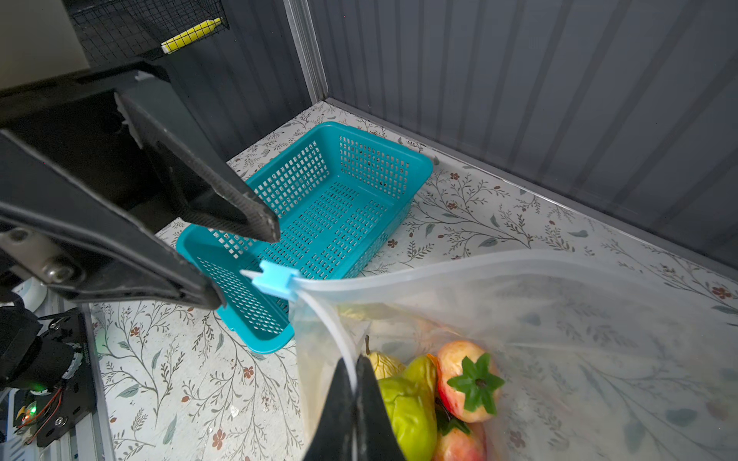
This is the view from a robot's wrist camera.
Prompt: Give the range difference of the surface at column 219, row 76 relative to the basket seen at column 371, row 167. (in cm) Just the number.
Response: 14.3

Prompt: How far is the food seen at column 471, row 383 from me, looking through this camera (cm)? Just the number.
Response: 21.2

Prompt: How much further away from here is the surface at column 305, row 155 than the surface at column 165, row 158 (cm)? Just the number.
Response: 39.4

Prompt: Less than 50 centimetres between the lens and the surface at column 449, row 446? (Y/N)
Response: Y

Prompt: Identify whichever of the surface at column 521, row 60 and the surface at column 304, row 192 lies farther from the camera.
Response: surface at column 304, row 192

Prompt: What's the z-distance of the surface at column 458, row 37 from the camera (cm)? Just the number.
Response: 44.9

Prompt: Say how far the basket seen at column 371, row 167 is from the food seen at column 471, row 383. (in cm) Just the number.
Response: 37.2

